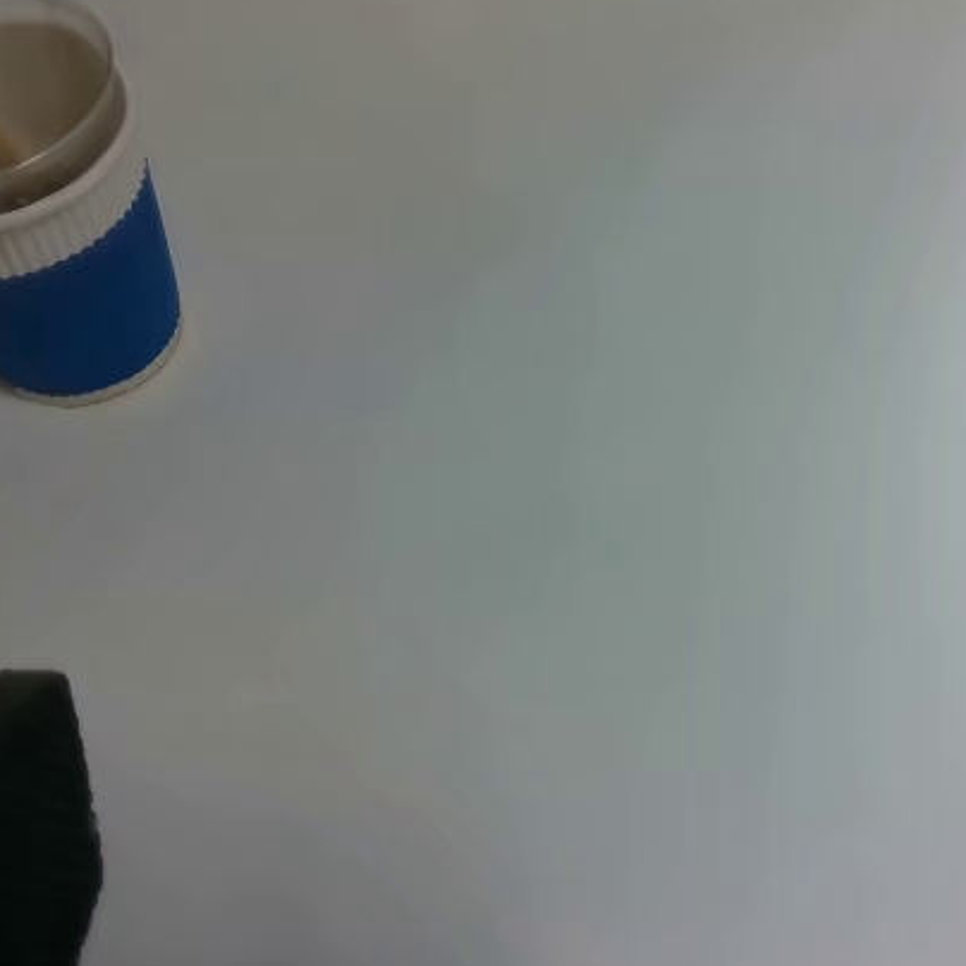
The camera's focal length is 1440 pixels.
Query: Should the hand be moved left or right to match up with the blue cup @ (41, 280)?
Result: Left
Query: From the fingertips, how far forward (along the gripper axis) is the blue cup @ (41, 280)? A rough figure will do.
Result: 25 centimeters
